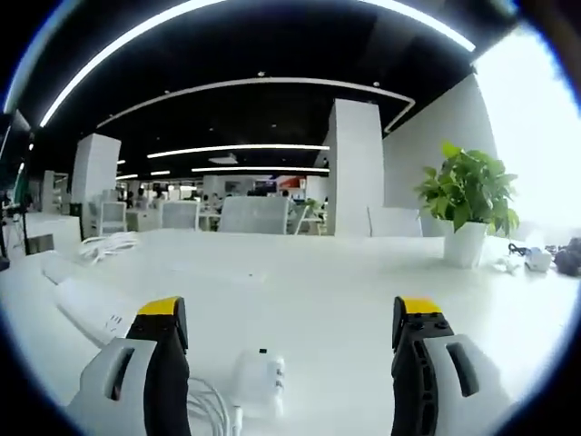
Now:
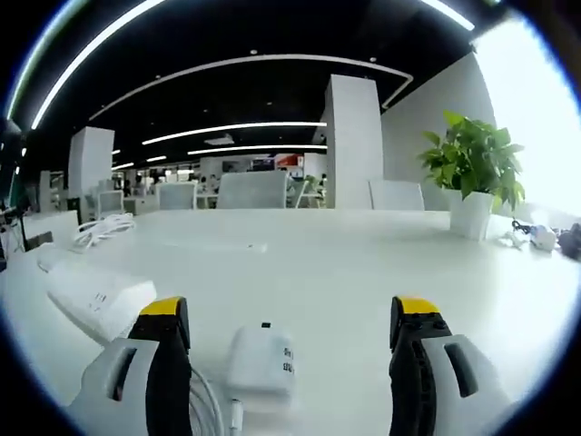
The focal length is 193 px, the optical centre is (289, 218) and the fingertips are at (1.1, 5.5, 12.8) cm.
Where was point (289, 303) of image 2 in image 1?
[284, 332]
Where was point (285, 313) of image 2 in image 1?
[282, 340]
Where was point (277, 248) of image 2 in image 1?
[277, 278]
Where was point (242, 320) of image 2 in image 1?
[242, 344]
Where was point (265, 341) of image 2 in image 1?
[262, 365]
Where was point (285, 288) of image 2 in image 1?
[282, 318]
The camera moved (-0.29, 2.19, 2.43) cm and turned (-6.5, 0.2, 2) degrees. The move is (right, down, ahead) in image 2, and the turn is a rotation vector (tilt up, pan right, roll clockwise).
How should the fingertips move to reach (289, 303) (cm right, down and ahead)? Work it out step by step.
In image 1: (284, 332)
Lens distortion: too large to triangulate
Estimated depth ~ 20.0 cm
Right of the camera ~ -0.1 cm
Down from the camera ~ 9.6 cm
Offset = (right, down, depth) - fingertips = (-0.1, 9.6, 20.0) - (1.1, 5.5, 12.8) = (-1.2, 4.1, 7.2) cm
Between the fingers? no
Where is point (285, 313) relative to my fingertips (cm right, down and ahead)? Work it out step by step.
In image 1: (282, 340)
Lens distortion: too large to triangulate
Estimated depth ~ 18.1 cm
Right of the camera ~ -0.4 cm
Down from the camera ~ 9.9 cm
Offset = (right, down, depth) - fingertips = (-0.4, 9.9, 18.1) - (1.1, 5.5, 12.8) = (-1.5, 4.4, 5.3) cm
Between the fingers? no
